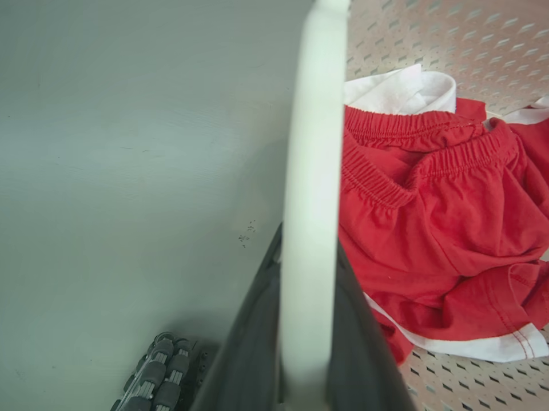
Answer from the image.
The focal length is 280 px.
distance camera to the spot at (302, 360) (inches)	2
true distance the spot at (302, 360) to the spot at (501, 353) (inches)	8
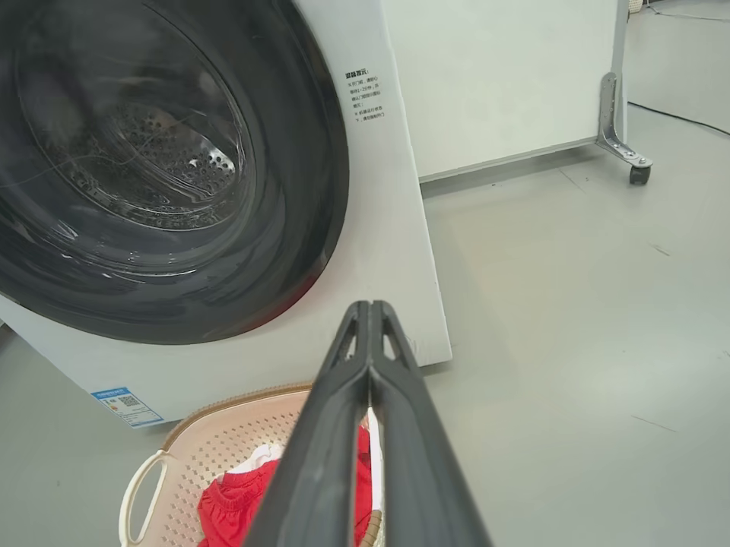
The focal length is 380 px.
distance camera to the spot at (433, 118) (inches)	39
true distance the spot at (433, 118) to the basket @ (233, 441) (inches)	35
